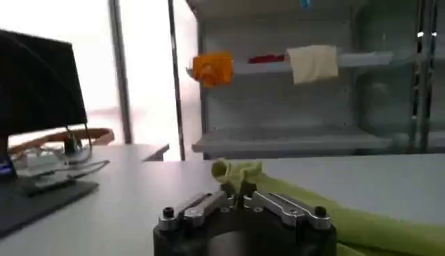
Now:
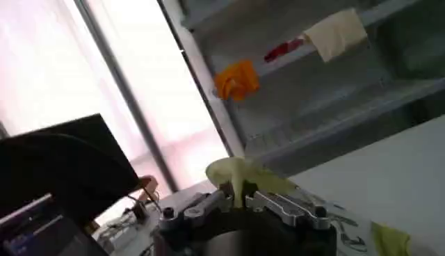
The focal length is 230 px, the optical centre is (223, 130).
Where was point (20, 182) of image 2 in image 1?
out of view
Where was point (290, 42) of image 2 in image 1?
[277, 56]
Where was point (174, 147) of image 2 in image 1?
[143, 111]
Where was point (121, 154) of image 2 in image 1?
[78, 92]
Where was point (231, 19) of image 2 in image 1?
[235, 14]
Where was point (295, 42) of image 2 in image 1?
[280, 57]
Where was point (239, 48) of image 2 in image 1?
[234, 44]
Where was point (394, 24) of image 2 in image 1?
[369, 77]
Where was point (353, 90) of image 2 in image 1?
[317, 122]
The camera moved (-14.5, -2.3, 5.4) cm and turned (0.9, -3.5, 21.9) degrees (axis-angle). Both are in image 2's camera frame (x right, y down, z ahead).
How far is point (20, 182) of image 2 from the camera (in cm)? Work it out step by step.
Match in image 1: out of view, so can't triangulate
Depth ≈ 56.0 cm
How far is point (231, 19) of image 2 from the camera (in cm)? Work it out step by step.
Match in image 1: (235, 14)
Lens distortion: small
With the camera's turn undone = (235, 14) rotated by (-0.9, 3.5, -21.9) degrees = (205, 20)
Parallax in x = 205 - 231 = -26 px
Pixels from centre = 205 - 223 = -18 px
Depth = (focal length * move right - pixels from centre * move ahead) / parallax = (230 * (-14.5) - (-18) * 5.4) / (-26) = (-3335 - (-97.2)) / (-26) = -3237.8 / (-26) = 124.5 cm
